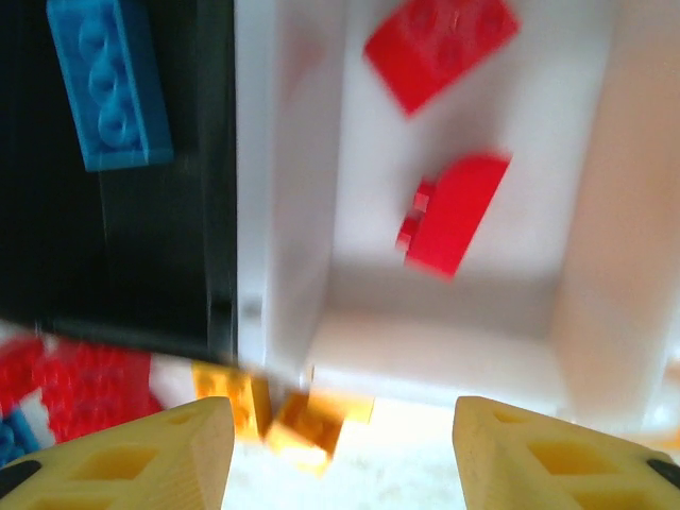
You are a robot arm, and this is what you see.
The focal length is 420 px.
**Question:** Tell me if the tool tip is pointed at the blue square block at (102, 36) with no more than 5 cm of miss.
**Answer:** no

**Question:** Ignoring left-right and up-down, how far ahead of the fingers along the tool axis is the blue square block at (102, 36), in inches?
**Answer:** Something like 4.8 in.

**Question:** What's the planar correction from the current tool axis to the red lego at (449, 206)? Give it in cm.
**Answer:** Move 3.8 cm right and 2.6 cm up.

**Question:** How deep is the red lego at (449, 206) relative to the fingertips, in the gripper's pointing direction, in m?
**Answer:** Roughly 0.070 m ahead of the tips.

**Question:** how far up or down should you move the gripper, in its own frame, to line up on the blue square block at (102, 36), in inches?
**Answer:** You'd move 3.2 in up.

